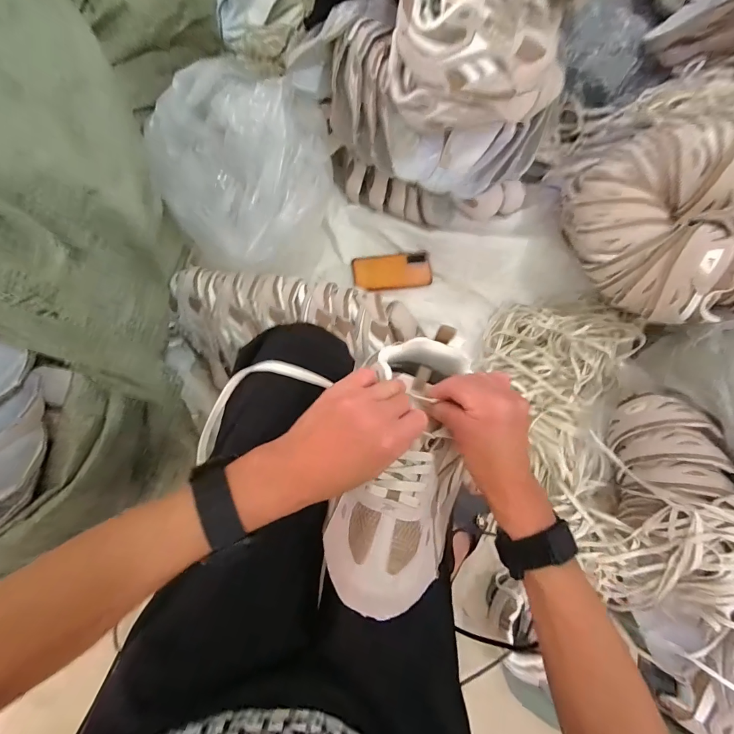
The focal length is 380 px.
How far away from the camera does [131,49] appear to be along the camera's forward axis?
0.731m

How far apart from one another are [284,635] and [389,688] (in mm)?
100

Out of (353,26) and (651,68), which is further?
(651,68)

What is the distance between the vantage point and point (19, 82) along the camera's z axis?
387mm

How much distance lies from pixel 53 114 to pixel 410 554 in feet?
1.868

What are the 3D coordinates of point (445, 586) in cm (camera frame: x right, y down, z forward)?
(7.6, 21.4, 37.2)

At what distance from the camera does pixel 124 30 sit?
71.0 cm

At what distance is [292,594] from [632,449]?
1.990 feet

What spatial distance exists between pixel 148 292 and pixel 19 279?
0.179 m

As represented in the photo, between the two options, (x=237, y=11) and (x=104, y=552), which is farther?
(x=237, y=11)

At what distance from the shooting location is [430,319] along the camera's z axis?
0.789m

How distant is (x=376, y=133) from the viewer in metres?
0.719

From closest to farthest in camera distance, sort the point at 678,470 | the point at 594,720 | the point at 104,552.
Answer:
the point at 104,552
the point at 594,720
the point at 678,470

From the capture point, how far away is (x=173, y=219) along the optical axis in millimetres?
642

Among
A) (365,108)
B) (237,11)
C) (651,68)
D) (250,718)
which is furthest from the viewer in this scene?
(237,11)

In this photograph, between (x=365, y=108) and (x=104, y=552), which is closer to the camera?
(x=104, y=552)

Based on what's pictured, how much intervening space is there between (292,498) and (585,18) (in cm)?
116.4

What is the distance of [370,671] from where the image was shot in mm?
333

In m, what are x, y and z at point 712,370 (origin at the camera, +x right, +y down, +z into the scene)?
(0.546, 0.005, 0.604)

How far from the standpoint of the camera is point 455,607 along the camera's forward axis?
65.4cm

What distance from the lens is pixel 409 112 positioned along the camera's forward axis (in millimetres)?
629

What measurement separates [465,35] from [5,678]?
712 millimetres

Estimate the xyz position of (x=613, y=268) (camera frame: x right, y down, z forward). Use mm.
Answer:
(418, -166, 648)
